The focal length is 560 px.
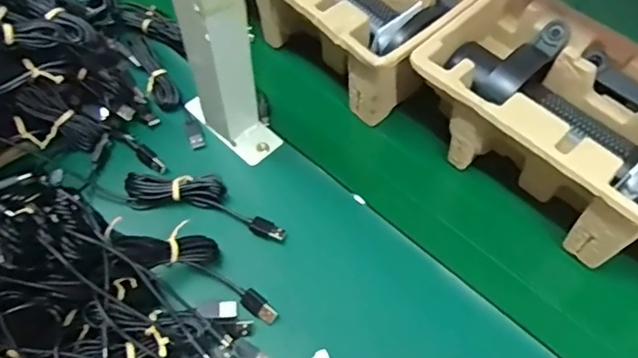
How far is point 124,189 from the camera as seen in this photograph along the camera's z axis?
19.67 inches

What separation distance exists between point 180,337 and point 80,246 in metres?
0.097

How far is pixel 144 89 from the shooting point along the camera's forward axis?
546 mm

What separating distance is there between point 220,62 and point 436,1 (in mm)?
205

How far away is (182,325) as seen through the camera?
413mm

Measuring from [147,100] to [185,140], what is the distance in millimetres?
59

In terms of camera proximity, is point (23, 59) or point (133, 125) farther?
point (133, 125)

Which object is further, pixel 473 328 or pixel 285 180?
pixel 285 180

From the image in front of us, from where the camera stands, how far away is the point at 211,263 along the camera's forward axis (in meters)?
0.461

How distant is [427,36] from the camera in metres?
0.468

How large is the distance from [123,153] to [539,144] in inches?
14.17

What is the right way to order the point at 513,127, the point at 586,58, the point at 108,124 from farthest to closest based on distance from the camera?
the point at 108,124
the point at 586,58
the point at 513,127

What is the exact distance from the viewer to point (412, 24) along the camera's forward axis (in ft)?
1.554

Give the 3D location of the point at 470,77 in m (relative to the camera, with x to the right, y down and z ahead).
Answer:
(0.124, -0.083, 0.459)

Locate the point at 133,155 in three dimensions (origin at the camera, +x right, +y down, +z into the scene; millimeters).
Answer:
(-169, -21, 513)

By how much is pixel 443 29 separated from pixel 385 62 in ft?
0.194

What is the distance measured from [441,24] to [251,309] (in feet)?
0.930

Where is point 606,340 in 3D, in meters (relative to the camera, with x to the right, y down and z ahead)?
(0.268, 0.151, 0.523)

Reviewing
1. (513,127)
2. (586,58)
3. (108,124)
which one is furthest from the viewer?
(108,124)

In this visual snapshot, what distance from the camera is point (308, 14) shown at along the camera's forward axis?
1.567 feet

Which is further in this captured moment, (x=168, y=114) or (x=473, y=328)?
(x=168, y=114)

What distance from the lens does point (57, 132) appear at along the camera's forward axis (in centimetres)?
50.9

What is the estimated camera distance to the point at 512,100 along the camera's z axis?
437 mm
